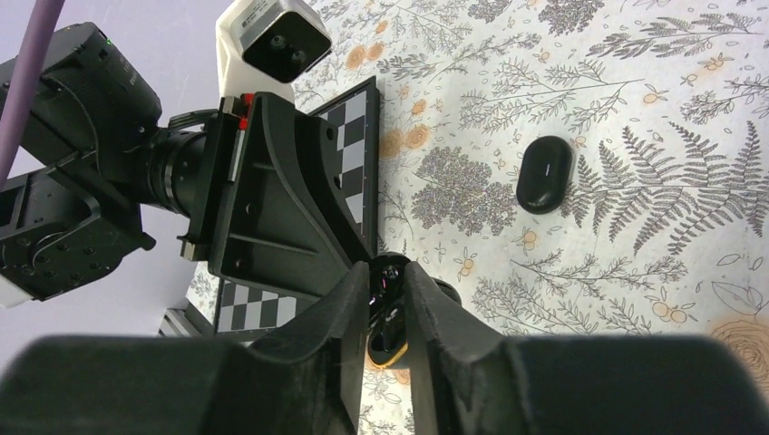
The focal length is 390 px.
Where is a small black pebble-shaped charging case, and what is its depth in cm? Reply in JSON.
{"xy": [546, 165], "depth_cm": 31.6}
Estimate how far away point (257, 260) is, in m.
0.210
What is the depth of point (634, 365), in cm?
3.2
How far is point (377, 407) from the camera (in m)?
0.384
